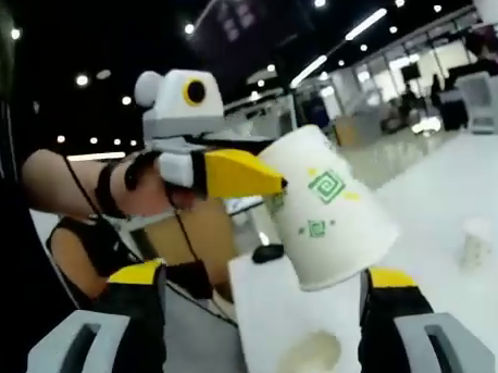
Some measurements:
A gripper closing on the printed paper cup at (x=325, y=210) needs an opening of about 5.6 cm.
